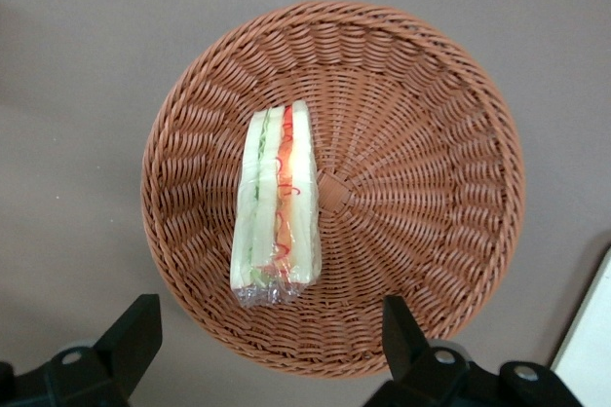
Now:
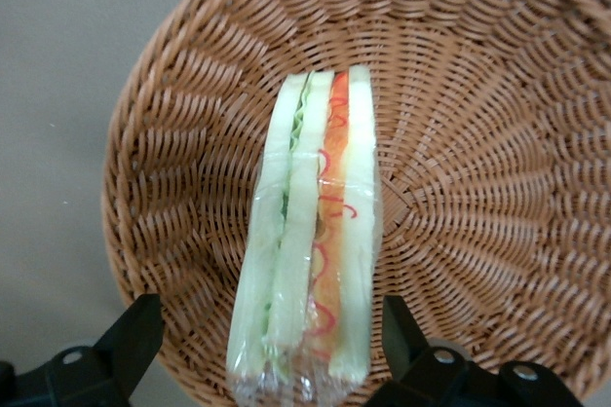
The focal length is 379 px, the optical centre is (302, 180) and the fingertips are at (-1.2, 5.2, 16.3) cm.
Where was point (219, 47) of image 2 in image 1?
[207, 100]
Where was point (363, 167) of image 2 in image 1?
[303, 164]
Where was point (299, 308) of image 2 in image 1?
[267, 245]
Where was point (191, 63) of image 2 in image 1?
[190, 113]
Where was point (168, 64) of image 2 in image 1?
[175, 116]
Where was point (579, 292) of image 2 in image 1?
[475, 233]
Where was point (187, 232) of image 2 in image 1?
[200, 228]
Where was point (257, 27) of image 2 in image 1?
[230, 84]
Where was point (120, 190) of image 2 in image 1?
[153, 201]
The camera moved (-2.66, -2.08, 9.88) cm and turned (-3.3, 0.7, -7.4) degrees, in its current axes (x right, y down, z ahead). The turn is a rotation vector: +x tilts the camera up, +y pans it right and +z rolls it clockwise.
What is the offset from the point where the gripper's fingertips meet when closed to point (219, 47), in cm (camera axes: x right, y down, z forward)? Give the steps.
In image 1: (207, 100)
Lens distortion: small
Without the rotation = (207, 100) rotated by (3.3, -0.7, 7.4) degrees = (213, 65)
Parallax in y = 65 − 47 = 18 px
Pixels from centre = 65 − 180 = -115 px
Depth = (focal length × move down − pixels from centre × move ahead) ÷ parallax = (379 × (-2.08) − (-115) × 9.88) ÷ 18 = (-788.32 − (-1136.2)) ÷ 18 = 347.88 ÷ 18 = 19.3 cm
Right of the camera = (x − centre x) × depth ÷ focal length = (219 − 302) × 19.3 ÷ 379 = -4.2 cm
Down from the camera = (y − centre y) × depth ÷ focal length = (47 − 180) × 19.3 ÷ 379 = -6.8 cm
From the fingertips = (right, down, depth) − fingertips = (-4.2, -6.8, 19.3) − (-1.2, 5.2, 16.3) = (-3.0, -12.0, 3.0) cm
Between the fingers? no
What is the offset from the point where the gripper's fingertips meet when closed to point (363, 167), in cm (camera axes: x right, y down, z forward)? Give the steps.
In image 1: (303, 164)
Lens distortion: small
Without the rotation = (303, 164) rotated by (3.3, -0.7, 7.4) degrees = (302, 142)
Parallax in x = 302 − 363 = -61 px
Pixels from centre = 302 − 302 = 0 px
Depth = (focal length × move right − pixels from centre × move ahead) ÷ parallax = (379 × (-2.66) − 0 × 9.88) ÷ (-61) = (-1008.14 − 0) ÷ (-61) = -1008.14 ÷ (-61) = 16.5 cm
Right of the camera = (x − centre x) × depth ÷ focal length = (363 − 302) × 16.5 ÷ 379 = 2.7 cm
Down from the camera = (y − centre y) × depth ÷ focal length = (167 − 180) × 16.5 ÷ 379 = -0.6 cm
From the fingertips = (right, down, depth) − fingertips = (2.7, -0.6, 16.5) − (-1.2, 5.2, 16.3) = (3.9, -5.8, 0.2) cm
Between the fingers? no
